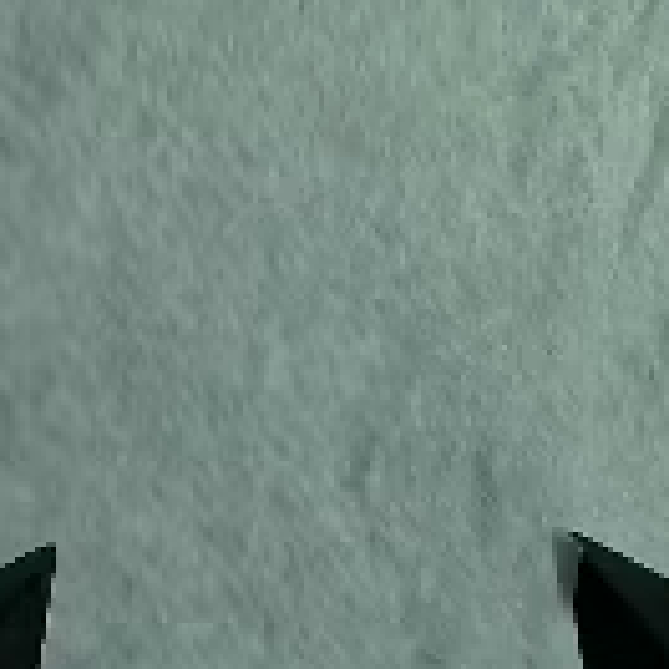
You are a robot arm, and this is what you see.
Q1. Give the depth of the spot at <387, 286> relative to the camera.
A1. 0.338 m

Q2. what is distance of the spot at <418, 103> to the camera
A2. 0.345 m

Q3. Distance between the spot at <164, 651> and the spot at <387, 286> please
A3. 0.117 m

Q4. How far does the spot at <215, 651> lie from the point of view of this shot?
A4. 0.294 m

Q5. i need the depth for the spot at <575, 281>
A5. 0.403 m

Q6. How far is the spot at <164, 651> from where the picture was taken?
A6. 0.283 m

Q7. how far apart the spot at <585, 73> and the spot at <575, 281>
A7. 0.068 m

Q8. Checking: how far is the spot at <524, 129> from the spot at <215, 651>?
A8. 0.188 m

